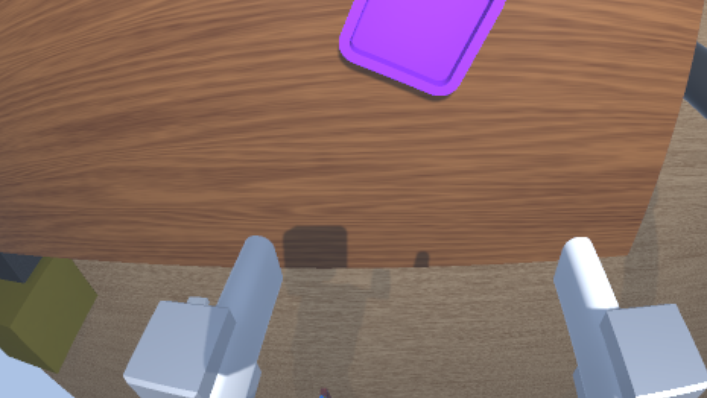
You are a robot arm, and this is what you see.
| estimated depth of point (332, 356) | 2.31 m |
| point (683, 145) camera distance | 1.20 m |
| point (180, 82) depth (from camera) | 0.31 m |
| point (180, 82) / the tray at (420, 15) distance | 0.20 m |
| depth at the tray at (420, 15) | 0.26 m |
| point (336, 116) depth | 0.32 m |
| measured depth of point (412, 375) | 2.39 m |
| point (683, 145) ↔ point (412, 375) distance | 1.99 m |
